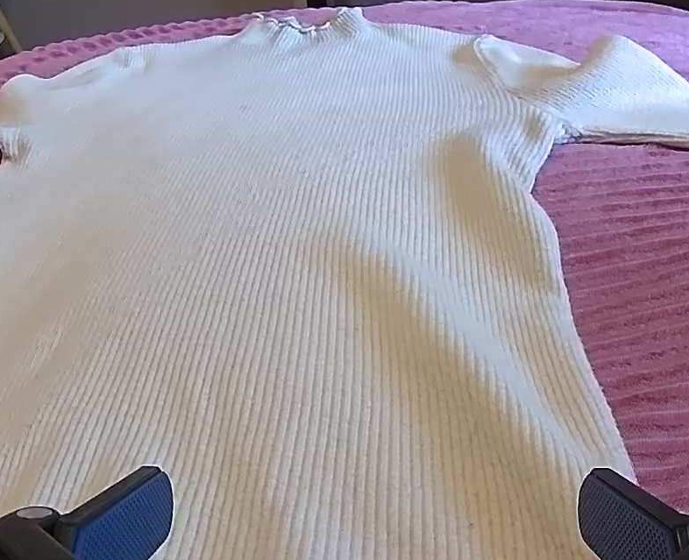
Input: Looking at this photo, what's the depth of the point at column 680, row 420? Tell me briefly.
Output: Looks like 0.222 m.
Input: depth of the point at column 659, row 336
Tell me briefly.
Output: The depth is 0.260 m.
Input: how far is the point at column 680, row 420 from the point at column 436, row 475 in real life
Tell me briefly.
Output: It's about 0.098 m.
